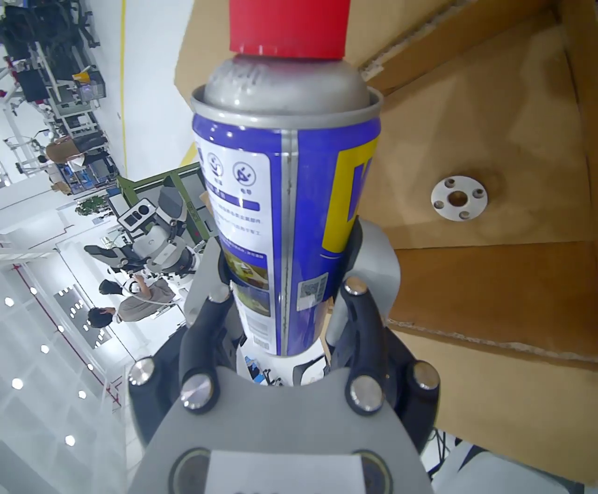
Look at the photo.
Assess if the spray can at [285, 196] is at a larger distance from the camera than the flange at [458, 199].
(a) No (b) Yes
a
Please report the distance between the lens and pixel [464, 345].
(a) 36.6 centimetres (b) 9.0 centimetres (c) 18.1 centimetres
c
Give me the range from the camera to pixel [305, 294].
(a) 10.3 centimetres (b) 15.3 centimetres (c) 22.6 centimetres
a
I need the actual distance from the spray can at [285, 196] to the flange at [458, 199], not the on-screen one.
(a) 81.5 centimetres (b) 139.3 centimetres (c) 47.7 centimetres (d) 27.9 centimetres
d
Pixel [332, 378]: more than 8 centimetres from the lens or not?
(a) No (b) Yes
a
